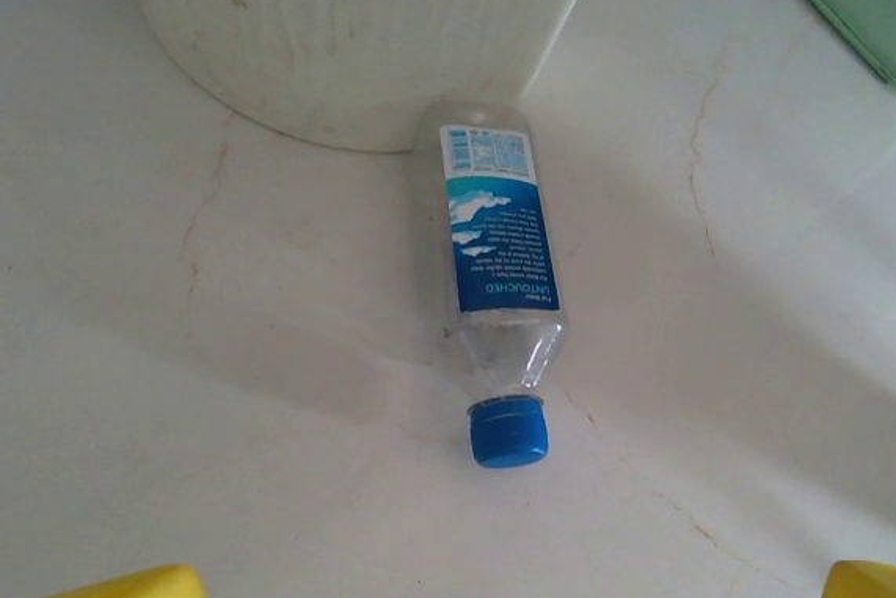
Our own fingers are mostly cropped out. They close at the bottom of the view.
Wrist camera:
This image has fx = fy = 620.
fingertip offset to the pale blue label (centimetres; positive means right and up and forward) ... -1, +2, +19
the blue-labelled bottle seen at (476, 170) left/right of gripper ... left
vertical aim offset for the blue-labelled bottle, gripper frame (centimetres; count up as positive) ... +3
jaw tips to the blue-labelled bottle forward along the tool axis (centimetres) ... 20
